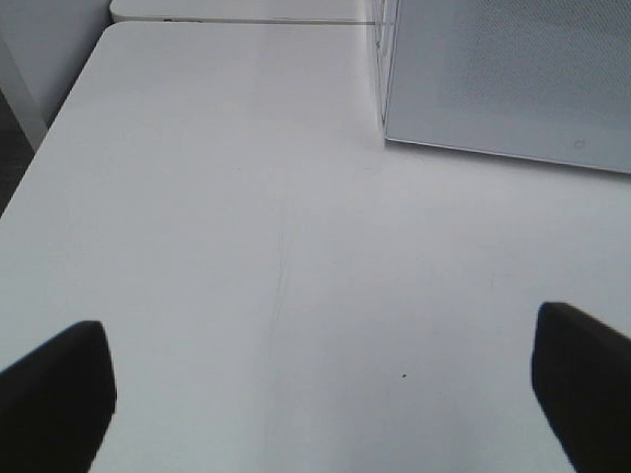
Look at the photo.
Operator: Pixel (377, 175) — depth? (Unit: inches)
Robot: 19.5
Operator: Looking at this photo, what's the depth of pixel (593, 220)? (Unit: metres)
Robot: 0.451
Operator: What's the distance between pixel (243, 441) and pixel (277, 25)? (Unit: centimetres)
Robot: 50.2
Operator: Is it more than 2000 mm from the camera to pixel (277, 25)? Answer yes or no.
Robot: no
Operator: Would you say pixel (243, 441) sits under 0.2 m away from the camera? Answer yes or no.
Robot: no
